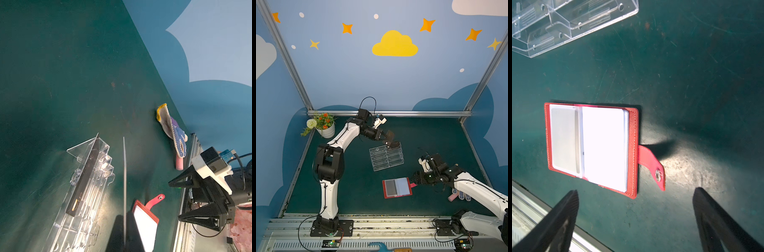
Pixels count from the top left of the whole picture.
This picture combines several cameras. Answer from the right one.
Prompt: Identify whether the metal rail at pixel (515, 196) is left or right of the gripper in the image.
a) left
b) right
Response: a

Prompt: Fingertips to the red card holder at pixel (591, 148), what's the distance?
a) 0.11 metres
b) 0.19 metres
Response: a

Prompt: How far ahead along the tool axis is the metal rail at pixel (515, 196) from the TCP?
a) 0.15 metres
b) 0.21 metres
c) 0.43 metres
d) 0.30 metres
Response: a

